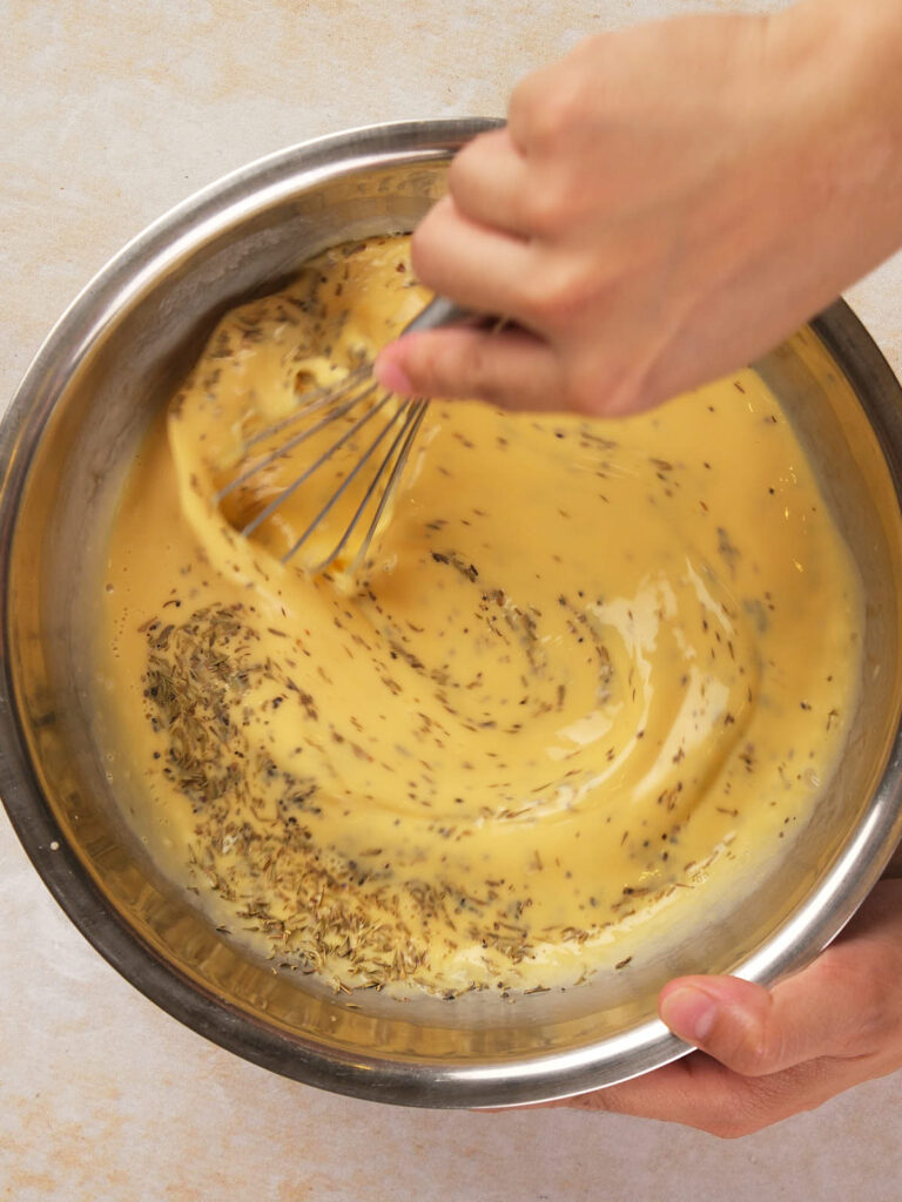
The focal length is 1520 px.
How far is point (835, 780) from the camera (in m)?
0.39
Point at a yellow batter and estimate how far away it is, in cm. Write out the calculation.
Position in the image: (469, 660)
Endpoints: (102, 636), (854, 679)
Size in pixels = √((854 − 102)² + (679 − 636)²) = 753 px
Physical size ≈ 19.8 cm
Distance = focal length × physical size / size in pixels = 1520 × 19.8 / 753 = 40.0 cm
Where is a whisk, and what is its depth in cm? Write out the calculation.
Position in the image: (365, 460)
Endpoints: (282, 559), (455, 304)
Size in pixels = √((455 − 282)² + (559 − 304)²) = 308 px
Physical size ≈ 7.6 cm
Distance = focal length × physical size / size in pixels = 1520 × 7.6 / 308 = 37.5 cm
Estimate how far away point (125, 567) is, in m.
0.39
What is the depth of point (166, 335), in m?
0.37
